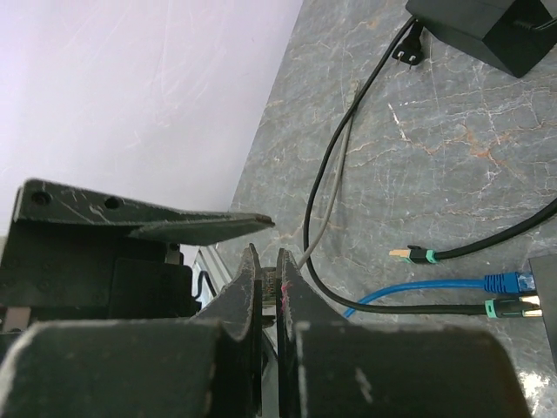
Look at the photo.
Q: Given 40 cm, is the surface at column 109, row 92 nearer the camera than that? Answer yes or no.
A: no
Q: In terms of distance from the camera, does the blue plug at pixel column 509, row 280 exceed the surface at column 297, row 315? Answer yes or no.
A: yes
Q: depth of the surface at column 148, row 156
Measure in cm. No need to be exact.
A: about 70 cm
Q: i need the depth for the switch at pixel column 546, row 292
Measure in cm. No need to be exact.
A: about 19 cm
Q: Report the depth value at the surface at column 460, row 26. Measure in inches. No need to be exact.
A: about 10 in
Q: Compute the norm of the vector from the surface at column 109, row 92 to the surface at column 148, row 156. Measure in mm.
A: about 137 mm
